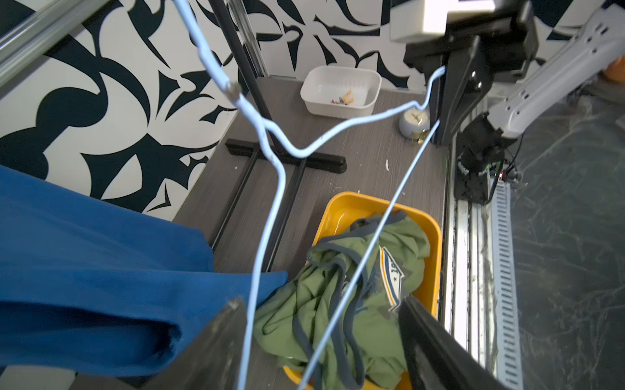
- Is it the white bin or the point at (x=355, y=295) that's closer to the camera? Answer "not visible" if you can't see it.
- That would be the point at (x=355, y=295).
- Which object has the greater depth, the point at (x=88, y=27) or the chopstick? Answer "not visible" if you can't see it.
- not visible
